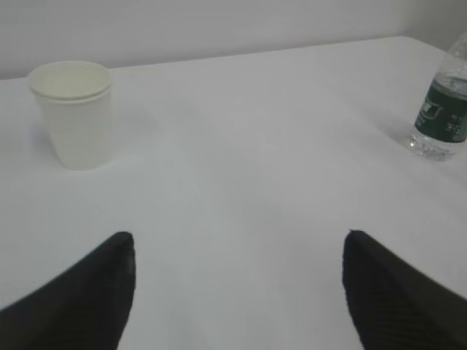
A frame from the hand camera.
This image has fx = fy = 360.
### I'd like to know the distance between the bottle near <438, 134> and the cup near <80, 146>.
39.4 centimeters

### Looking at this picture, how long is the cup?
10.6 centimeters

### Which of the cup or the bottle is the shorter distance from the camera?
the cup

